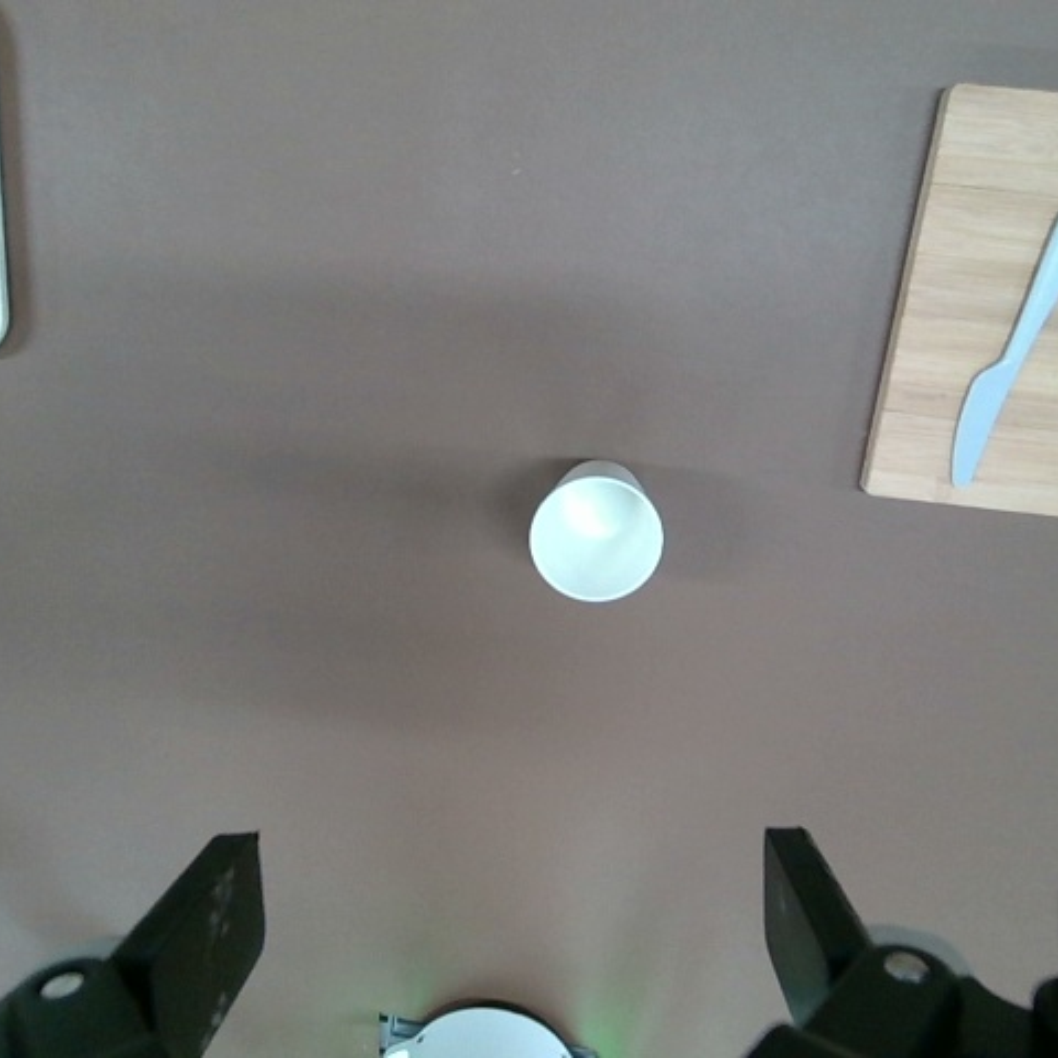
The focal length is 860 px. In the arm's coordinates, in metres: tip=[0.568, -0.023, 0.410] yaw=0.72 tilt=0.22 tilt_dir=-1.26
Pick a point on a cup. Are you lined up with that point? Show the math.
Cup: at (596, 530)
Going straight down, the gripper lands at: (602, 425)
Offset right in the image ≈ -0.002 m
Offset up in the image ≈ -0.065 m
Image right, in the arm's axes = (cos(yaw), sin(yaw)) = (cos(0.72), sin(0.72)) = (0.752, 0.659)
Image up, in the arm's axes = (-sin(yaw), cos(yaw)) = (-0.659, 0.752)
Move = offset right · image right + offset up · image up = -0.002 · (0.752, 0.659) + (-0.065) · (-0.659, 0.752) = (0.041, -0.050) m
New position = tip + move = (0.568, -0.023) + (0.041, -0.050) = (0.609, -0.073) m
Length of the move = √(0.041² + (-0.050)²) = 0.065 m
Lined up (within 0.02 m)? 0.065 ≥ 0.02, so no
